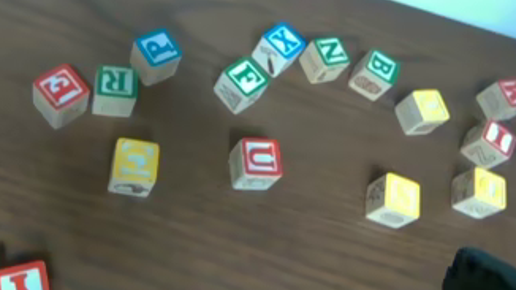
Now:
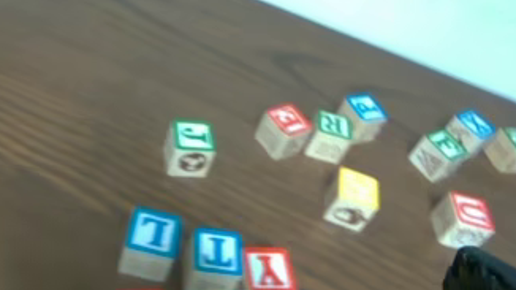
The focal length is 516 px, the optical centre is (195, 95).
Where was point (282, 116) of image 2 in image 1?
[53, 84]
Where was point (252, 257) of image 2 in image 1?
[4, 281]
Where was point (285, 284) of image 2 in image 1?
out of view
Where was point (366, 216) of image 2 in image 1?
[146, 187]
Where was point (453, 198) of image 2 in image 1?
[243, 146]
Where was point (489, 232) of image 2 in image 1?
[276, 176]
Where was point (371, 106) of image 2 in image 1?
[164, 45]
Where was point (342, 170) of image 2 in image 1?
[120, 139]
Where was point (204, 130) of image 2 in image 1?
out of view
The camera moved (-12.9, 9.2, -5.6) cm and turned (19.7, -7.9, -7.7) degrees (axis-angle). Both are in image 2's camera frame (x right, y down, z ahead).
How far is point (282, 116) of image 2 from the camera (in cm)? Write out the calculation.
Same point in image 1: (53, 84)
Lens distortion: small
Corrected for the turn = (53, 84) rotated by (-19.7, 7.9, 7.7) degrees = (113, 250)
Parallax in x = 113 - 282 = -169 px
Pixels from centre = 113 - 195 = -82 px
Depth = (focal length * move right - pixels from centre * move ahead) / parallax = (516 * (-12.9) - (-82) * (-5.6)) / (-169) = (-6656.4 - 459.2) / (-169) = -7115.6 / (-169) = 42.1 cm
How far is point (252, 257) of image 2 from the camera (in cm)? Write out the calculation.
Same point in image 1: (4, 281)
Lens distortion: small
Corrected for the turn = (4, 281) rotated by (-19.7, 7.9, 7.7) degrees = (13, 474)
Parallax in x = 13 - 252 = -239 px
Pixels from centre = 13 - 195 = -182 px
Depth = (focal length * move right - pixels from centre * move ahead) / parallax = (516 * (-12.9) - (-182) * (-5.6)) / (-239) = (-6656.4 - 1019.2) / (-239) = -7675.6 / (-239) = 32.1 cm
